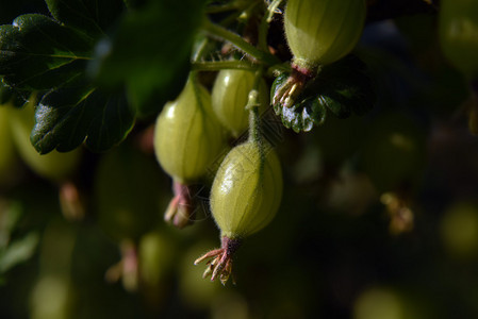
Prompt: What's the distance from my viewpoint to the pale green fruit near (x=187, y=134)? (in inches) Answer in JSON.
Response: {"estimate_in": 6}

Prompt: Length of the straight line joining the pale green fruit near (x=187, y=134) and the green leaf near (x=328, y=95)? (in inches) Answer in JSON.
Response: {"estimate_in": 1}

Prompt: camera to the green leaf near (x=328, y=95) distance pls
(in inches) Answer in JSON.
Response: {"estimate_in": 6}

Prompt: depth of the surface at (x=299, y=51)
(in inches) Answer in JSON.
Response: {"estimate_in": 6}

Prompt: Depth reading at the surface at (x=7, y=42)? (in inches) Answer in JSON.
Response: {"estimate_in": 6}

Prompt: Tell me the distance from the viewpoint to the surface at (x=151, y=202). (in inches) Answer in JSON.
Response: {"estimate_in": 8}

Prompt: does the surface at (x=228, y=117) sit further than 5 inches away from the lens
Answer in JSON.
Response: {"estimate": true}

